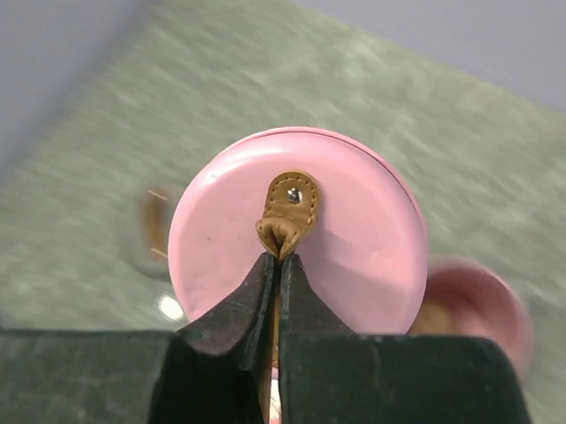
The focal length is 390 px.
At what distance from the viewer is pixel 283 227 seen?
137mm

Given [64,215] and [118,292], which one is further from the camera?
[64,215]

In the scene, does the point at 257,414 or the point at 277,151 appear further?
the point at 277,151

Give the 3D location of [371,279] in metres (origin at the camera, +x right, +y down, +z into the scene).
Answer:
(0.034, 0.026, 0.150)

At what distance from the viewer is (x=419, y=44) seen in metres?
0.569

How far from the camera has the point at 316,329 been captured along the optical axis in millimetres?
78

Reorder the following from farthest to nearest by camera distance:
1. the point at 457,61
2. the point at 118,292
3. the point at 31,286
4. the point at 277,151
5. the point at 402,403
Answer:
the point at 31,286, the point at 118,292, the point at 457,61, the point at 277,151, the point at 402,403

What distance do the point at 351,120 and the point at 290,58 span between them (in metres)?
0.164

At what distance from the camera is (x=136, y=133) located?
0.686 metres

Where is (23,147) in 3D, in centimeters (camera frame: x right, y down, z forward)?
(-48.7, -12.2, 74.3)

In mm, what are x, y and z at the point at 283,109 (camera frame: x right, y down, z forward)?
(2, -162, 619)

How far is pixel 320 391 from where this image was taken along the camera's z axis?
0.031 m

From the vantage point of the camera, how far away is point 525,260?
452mm

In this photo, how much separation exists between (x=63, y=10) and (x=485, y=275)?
30.25 inches

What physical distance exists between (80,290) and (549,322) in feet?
2.091

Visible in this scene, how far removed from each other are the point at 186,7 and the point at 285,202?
0.755 meters

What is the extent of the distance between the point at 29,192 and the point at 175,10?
1.432ft

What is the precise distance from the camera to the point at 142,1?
774 mm

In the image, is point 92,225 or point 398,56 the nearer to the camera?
point 398,56

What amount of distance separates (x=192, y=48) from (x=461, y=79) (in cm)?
46.6

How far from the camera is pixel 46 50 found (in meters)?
0.694

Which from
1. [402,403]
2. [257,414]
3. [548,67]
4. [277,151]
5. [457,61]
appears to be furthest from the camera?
[457,61]

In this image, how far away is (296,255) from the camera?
14.1 centimetres
